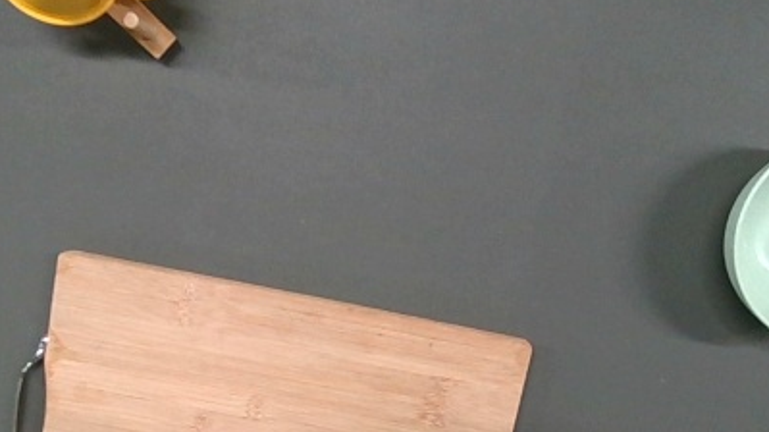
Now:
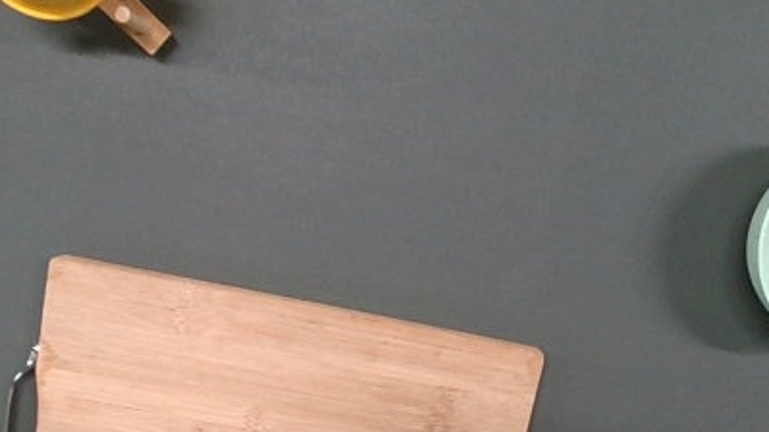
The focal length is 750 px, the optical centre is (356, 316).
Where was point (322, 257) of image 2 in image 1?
[320, 252]
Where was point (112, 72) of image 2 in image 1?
[119, 75]
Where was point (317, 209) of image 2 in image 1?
[315, 206]
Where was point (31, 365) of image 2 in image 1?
[40, 356]
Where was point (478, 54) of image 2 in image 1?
[469, 59]
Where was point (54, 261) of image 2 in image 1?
[63, 256]
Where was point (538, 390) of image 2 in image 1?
[526, 380]
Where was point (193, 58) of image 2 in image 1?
[197, 62]
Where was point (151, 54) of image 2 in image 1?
[156, 58]
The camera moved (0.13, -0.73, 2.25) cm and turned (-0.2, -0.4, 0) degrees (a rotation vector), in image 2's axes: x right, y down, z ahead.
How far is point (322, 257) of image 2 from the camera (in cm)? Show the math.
In image 1: (320, 252)
Lens distortion: small
Without the rotation = (320, 252) rotated by (0.2, 0.4, 0) degrees = (325, 249)
Disparity in y = 249 - 257 = -8 px, too small to triangulate
Depth by eye ≈ 50.0 cm
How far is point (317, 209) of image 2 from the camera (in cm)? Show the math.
In image 1: (315, 206)
Lens distortion: small
Without the rotation = (315, 206) rotated by (0.2, 0.4, 0) degrees = (320, 203)
Disparity in y = 203 - 209 = -6 px, too small to triangulate
Depth by eye ≈ 49.6 cm
